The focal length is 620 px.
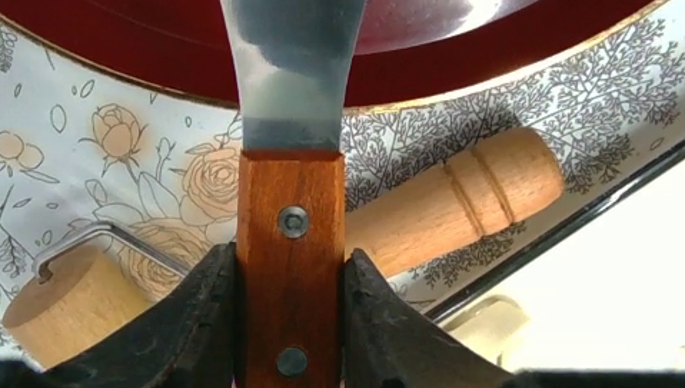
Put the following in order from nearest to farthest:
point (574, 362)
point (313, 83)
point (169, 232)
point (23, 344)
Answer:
point (313, 83)
point (23, 344)
point (169, 232)
point (574, 362)

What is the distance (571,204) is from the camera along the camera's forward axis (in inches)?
9.06

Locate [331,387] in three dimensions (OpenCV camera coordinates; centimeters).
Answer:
(-0.3, 3.8, 12.2)

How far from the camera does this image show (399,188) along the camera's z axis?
8.18 inches

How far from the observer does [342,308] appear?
0.399 feet

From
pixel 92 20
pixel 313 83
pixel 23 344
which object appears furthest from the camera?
pixel 23 344

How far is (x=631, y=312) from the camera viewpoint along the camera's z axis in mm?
254

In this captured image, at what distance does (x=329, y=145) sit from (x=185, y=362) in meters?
0.057

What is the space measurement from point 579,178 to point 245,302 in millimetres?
151

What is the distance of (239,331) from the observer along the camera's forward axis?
0.120 meters

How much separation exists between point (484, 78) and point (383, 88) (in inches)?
1.12

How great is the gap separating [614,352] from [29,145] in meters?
0.242

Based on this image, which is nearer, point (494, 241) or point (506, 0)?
point (506, 0)

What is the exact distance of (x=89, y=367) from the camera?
73 millimetres

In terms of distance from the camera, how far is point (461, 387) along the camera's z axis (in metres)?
0.071

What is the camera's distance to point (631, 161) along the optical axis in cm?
22.5

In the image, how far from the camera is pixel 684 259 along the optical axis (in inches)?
9.58

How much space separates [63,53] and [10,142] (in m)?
0.058

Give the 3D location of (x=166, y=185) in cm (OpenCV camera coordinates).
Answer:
(-6.3, -0.3, 21.4)

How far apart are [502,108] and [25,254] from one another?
0.181m

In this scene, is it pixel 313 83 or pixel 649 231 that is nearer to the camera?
pixel 313 83

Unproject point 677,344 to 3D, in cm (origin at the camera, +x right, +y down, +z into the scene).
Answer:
(13.7, 6.2, 26.4)

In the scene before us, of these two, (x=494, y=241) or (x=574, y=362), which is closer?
(x=494, y=241)
